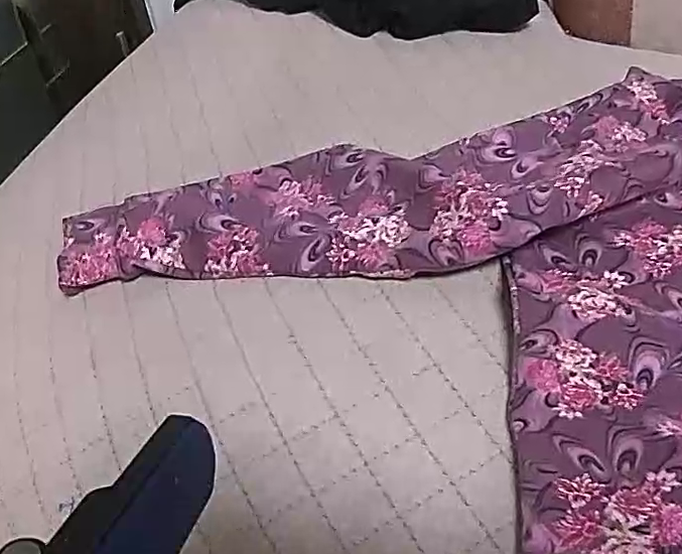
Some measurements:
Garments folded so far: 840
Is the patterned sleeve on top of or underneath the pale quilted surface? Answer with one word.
On
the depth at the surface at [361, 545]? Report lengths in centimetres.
Approximately 31.9 cm
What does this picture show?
A purple long-sleeved garment with pink flowers and swirls is spread out on a pale quilted surface, with a dark gripper part at the lower left and some black fabric at the far edge.
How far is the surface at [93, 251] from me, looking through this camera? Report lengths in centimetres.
Approximately 50.6 cm
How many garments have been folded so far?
840 garments
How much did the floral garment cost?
The photo can't show what the garment cost.
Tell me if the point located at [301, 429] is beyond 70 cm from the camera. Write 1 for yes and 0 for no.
0
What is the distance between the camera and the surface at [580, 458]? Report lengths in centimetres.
Approximately 32.3 cm
